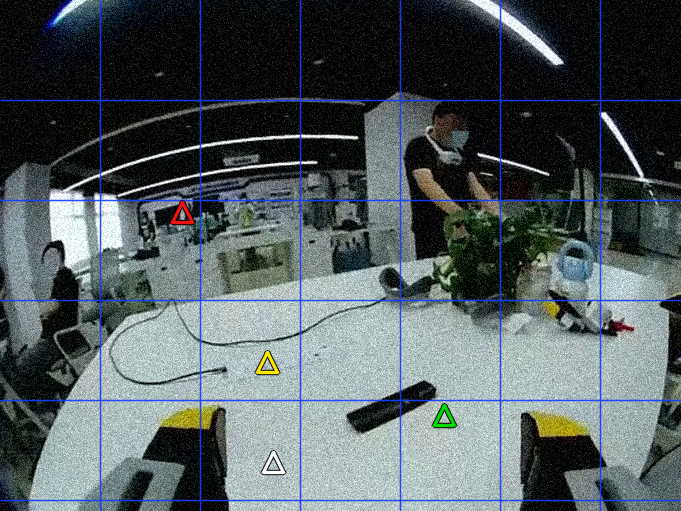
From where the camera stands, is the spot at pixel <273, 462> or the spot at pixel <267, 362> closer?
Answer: The spot at pixel <273, 462>
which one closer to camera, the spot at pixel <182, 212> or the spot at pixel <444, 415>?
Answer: The spot at pixel <444, 415>
